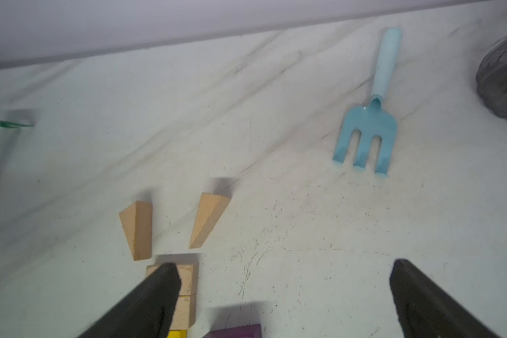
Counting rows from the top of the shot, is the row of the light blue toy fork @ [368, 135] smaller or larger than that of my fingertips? Smaller
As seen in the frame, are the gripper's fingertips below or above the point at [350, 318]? Above
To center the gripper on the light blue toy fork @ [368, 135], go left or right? right
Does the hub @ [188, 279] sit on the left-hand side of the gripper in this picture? Yes
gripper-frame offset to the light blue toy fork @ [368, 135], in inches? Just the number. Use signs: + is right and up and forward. (4.3, -1.2, 8.0)
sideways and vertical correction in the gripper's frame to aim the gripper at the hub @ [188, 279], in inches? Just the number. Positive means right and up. (-4.3, -6.1)
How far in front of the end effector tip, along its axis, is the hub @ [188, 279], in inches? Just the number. 4.1
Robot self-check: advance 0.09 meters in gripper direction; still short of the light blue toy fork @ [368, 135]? Yes
